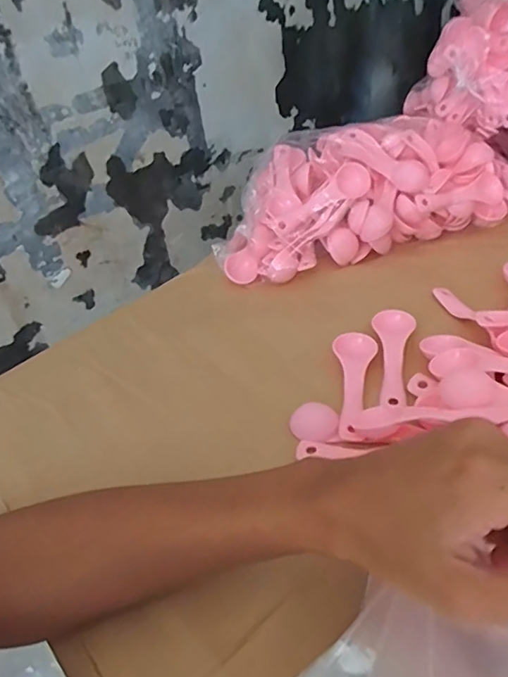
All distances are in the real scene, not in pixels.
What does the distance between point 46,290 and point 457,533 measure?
95.5 cm

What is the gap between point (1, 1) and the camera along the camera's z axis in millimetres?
777

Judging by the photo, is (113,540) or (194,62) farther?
(194,62)

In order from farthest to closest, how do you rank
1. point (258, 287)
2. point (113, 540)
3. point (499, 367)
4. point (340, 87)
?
point (340, 87) → point (258, 287) → point (499, 367) → point (113, 540)

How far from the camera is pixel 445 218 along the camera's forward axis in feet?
1.888

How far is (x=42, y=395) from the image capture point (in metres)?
0.446

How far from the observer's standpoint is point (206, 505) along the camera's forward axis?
27.6 centimetres

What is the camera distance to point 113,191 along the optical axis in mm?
1023

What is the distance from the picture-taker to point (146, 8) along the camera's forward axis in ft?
2.994

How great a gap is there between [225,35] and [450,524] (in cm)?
107.5

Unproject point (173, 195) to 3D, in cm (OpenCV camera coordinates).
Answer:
(-17.1, -30.5, 110.6)

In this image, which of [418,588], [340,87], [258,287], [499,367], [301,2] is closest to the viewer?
[418,588]

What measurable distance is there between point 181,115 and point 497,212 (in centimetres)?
69.5

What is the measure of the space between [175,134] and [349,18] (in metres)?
0.550

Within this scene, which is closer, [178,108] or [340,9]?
[178,108]

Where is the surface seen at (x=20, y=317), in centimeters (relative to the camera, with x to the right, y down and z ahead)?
(-44.7, -4.2, 100.4)

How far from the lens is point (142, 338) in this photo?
49.0cm

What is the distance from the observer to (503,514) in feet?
0.667

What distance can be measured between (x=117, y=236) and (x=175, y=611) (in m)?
0.879

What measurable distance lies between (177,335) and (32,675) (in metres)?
0.893

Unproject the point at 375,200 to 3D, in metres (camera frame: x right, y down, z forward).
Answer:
(0.128, -0.147, 0.555)

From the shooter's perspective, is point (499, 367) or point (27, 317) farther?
point (27, 317)

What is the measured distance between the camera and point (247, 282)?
55.7cm
